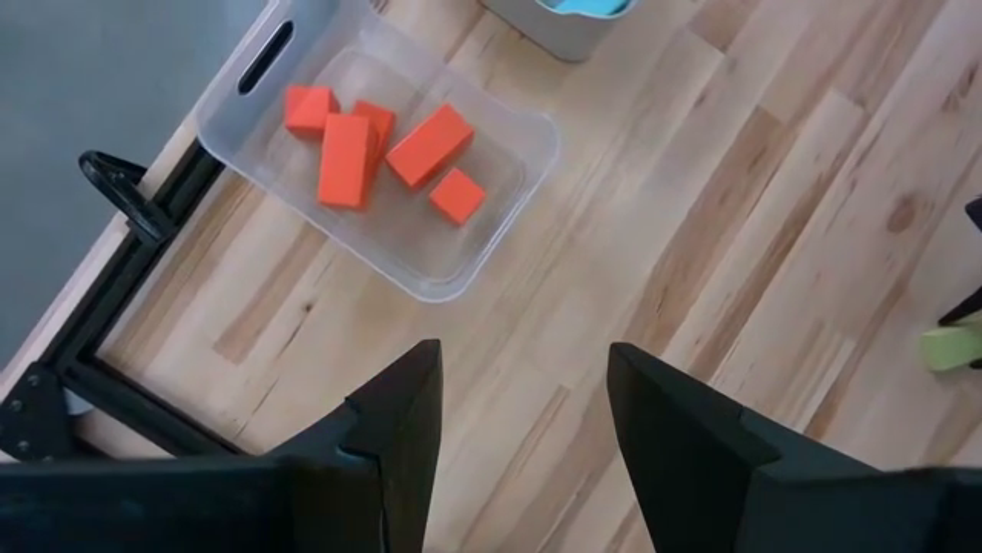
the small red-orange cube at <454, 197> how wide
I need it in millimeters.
31 mm
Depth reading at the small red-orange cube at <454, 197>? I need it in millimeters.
355 mm
